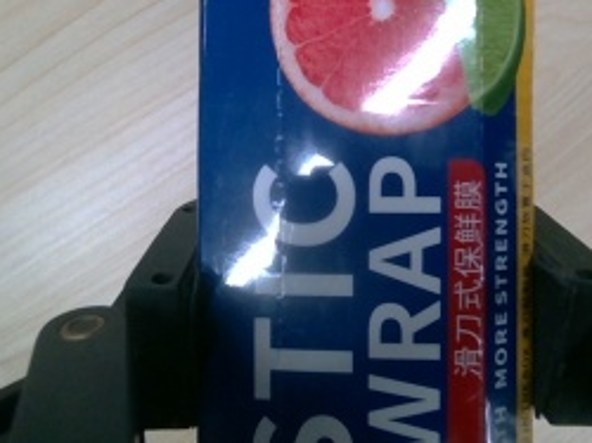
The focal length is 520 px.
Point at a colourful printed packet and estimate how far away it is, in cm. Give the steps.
Location: (368, 207)
Edge pixels: (200, 198), (529, 198)
Size in the image = 529 - 200 = 329 px
Actual size: about 4.9 cm
Distance = focal length * actual size / size in the image = 520 * 4.9 / 329 = 7.7 cm
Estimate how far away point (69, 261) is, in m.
0.22
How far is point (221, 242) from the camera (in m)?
0.08
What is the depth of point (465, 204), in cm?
7.5
